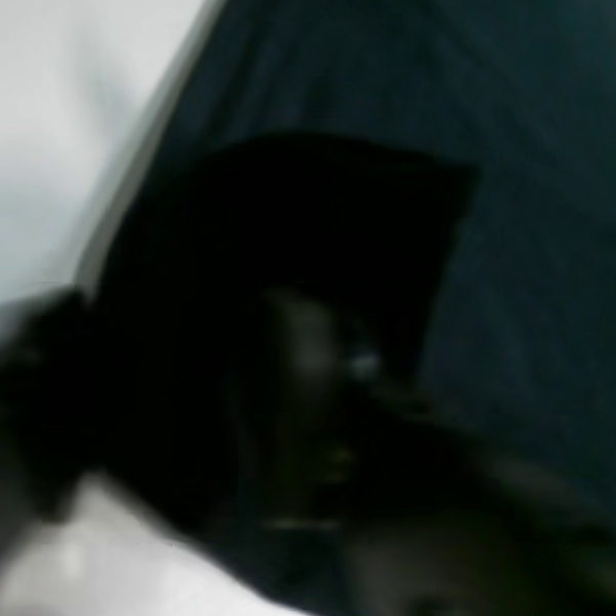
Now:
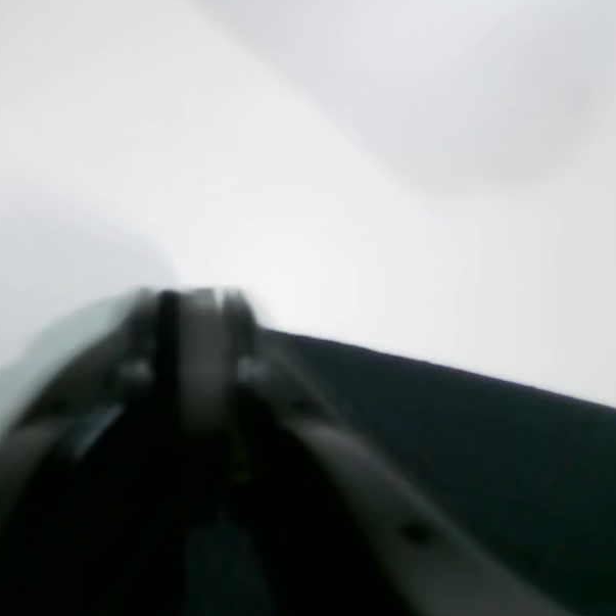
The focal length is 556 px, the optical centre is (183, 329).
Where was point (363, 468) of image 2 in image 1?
on the gripper
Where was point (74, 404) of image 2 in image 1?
on the gripper
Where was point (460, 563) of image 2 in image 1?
on the gripper
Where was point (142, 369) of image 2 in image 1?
on the gripper
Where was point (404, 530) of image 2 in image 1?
on the gripper
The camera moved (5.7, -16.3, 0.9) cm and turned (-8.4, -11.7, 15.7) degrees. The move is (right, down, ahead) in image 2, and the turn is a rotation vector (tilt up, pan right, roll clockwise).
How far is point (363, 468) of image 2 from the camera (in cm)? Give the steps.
In image 1: it moves with the camera, so can't triangulate
Estimated depth ≈ 7.3 cm
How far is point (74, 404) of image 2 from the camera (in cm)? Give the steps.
In image 1: it moves with the camera, so can't triangulate
Estimated depth ≈ 8.4 cm
